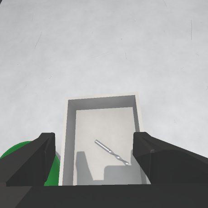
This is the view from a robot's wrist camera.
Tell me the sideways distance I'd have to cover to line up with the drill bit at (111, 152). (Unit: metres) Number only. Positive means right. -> 0.036
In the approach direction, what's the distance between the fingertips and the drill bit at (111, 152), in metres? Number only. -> 0.107
